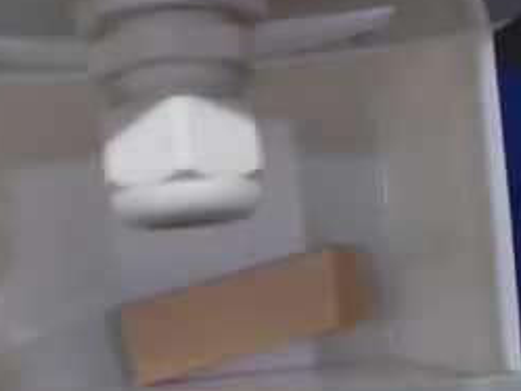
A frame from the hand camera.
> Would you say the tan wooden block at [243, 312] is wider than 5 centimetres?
Nope.
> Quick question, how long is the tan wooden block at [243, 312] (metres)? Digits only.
0.082
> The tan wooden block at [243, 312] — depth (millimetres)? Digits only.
283
